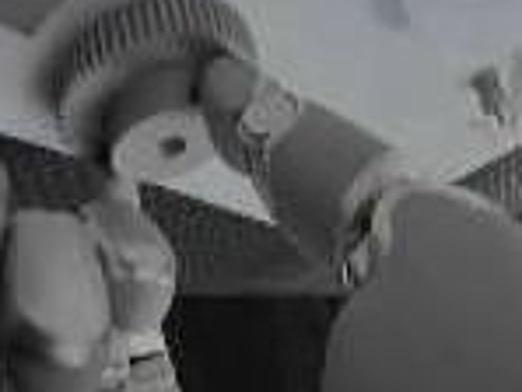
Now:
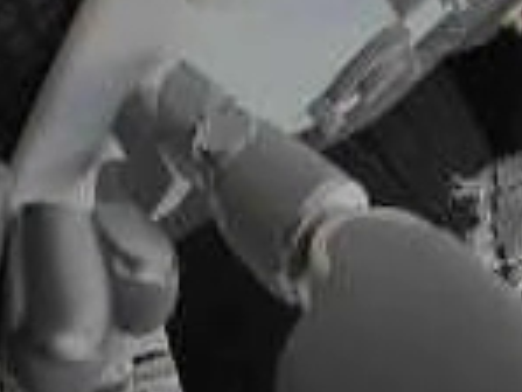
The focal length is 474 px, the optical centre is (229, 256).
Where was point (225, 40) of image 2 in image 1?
out of view
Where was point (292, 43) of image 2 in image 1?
out of view
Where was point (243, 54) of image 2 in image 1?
out of view
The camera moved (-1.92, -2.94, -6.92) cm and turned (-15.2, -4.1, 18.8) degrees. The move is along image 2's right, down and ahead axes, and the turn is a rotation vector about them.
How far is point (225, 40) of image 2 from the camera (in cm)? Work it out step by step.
Match in image 1: out of view, so can't triangulate
Depth ≈ 13.3 cm
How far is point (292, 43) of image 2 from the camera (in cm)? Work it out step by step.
Match in image 1: out of view, so can't triangulate
Depth ≈ 17.5 cm
